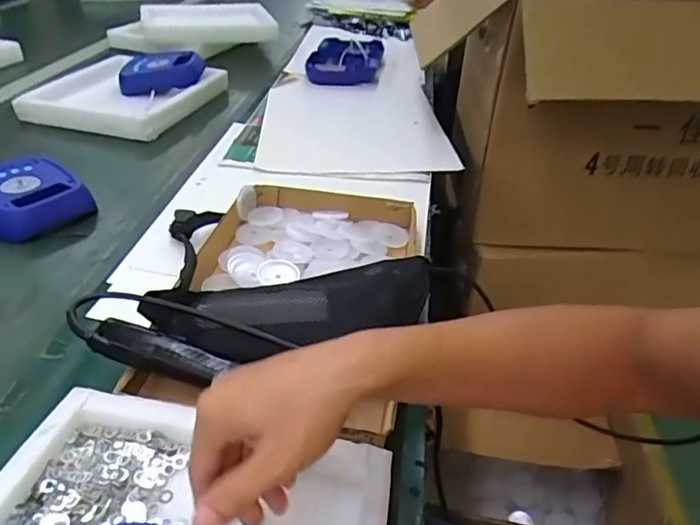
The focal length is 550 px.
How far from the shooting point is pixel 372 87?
1.276m

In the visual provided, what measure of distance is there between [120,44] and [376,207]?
1025mm

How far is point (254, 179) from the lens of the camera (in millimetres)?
913

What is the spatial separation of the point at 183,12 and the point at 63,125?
59.5 cm

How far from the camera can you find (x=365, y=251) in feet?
2.374

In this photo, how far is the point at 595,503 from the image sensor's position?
1.036 metres

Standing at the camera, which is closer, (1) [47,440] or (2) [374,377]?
(2) [374,377]

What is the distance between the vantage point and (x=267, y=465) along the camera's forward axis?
34.4cm

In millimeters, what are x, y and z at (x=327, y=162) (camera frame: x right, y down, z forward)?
(-59, -256, 1421)

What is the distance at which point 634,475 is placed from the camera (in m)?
1.027

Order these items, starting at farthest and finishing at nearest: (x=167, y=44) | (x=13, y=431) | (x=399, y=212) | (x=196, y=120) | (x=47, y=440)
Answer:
(x=167, y=44) → (x=196, y=120) → (x=399, y=212) → (x=13, y=431) → (x=47, y=440)

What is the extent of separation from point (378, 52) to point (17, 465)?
1.256m

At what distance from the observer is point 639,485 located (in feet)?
3.370

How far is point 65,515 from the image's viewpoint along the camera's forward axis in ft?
1.352

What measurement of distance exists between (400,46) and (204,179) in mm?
833

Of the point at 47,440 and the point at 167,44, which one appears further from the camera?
the point at 167,44

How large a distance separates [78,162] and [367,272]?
26.59 inches

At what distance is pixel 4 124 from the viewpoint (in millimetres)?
1052

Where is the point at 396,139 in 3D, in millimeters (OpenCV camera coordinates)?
(108, -284, 1272)

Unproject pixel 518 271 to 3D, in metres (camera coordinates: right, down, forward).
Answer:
(0.364, 0.020, 1.191)

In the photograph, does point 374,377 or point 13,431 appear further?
point 13,431

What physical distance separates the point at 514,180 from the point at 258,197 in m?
0.541

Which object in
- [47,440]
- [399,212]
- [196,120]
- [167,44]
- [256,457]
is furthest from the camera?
[167,44]
